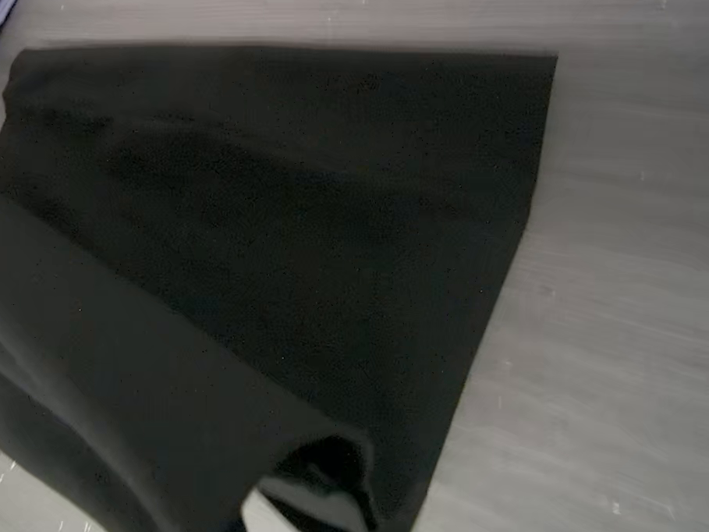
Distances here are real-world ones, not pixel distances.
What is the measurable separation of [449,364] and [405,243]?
0.06m

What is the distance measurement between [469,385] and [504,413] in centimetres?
1.9

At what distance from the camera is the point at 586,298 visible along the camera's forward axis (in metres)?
0.29

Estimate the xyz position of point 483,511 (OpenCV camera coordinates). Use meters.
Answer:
(0.055, 0.106, 0.280)

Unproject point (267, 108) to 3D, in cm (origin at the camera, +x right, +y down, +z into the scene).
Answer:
(-6.1, -10.2, 35.3)

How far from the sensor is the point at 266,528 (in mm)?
302

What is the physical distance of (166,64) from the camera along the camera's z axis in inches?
15.12

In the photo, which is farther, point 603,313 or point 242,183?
point 242,183

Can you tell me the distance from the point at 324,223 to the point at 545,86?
0.449 ft

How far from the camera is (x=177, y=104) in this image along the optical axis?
370 millimetres

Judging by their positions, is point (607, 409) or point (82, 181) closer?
point (607, 409)

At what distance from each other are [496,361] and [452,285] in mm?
40

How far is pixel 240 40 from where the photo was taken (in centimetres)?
37.4

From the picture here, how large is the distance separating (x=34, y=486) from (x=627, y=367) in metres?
0.37

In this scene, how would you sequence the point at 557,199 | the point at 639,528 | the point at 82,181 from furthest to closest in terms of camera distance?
the point at 82,181 → the point at 557,199 → the point at 639,528

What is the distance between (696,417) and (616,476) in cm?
3.9

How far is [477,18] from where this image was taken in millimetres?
329

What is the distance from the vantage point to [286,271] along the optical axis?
32.6 cm

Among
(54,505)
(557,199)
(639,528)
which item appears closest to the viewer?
(639,528)

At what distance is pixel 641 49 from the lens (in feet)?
1.00

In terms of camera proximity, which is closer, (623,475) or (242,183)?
(623,475)

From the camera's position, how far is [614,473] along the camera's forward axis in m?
0.27

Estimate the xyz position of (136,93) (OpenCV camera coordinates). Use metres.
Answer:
(-0.173, -0.128, 0.382)
